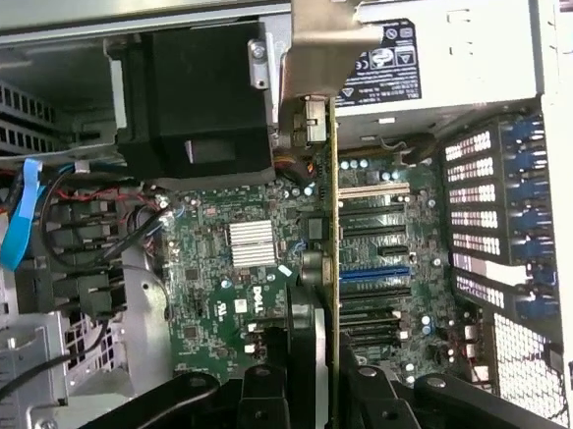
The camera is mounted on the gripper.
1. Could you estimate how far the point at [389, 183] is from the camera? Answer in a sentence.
In camera coordinates, the point at [389, 183] has a depth of 37.6 cm.
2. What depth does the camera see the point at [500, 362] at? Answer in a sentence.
The point at [500, 362] sits 33.9 cm from the camera.
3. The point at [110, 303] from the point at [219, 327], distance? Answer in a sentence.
The point at [110, 303] and the point at [219, 327] are 11.1 cm apart.
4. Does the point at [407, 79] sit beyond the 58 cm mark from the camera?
no
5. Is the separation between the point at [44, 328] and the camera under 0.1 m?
no
